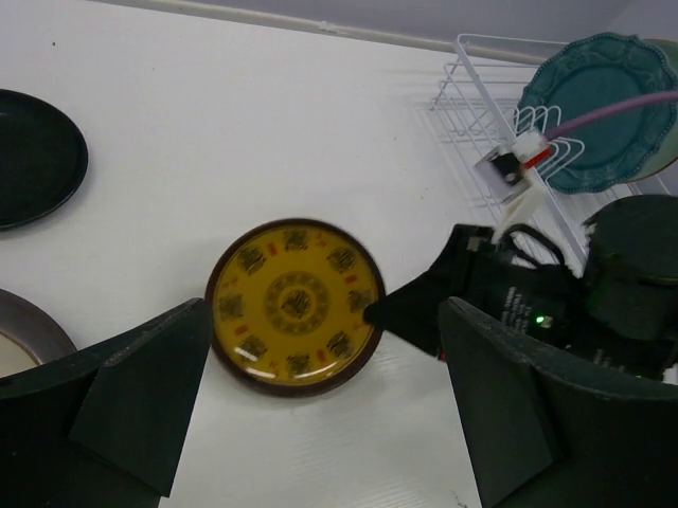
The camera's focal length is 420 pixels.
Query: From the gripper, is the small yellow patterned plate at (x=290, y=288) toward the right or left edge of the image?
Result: left
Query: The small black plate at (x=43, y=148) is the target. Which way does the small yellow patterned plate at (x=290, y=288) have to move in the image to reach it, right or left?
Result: left
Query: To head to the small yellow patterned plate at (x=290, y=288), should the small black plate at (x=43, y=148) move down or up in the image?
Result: down
